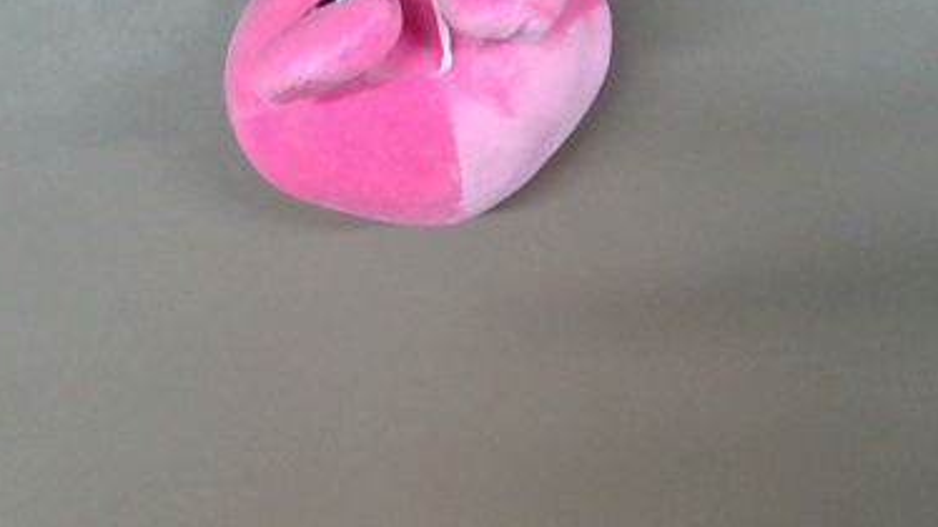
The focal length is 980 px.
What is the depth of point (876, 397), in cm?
55.1
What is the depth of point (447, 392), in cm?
56.0
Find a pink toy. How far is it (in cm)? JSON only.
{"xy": [422, 53], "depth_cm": 37.1}
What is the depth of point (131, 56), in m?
0.514
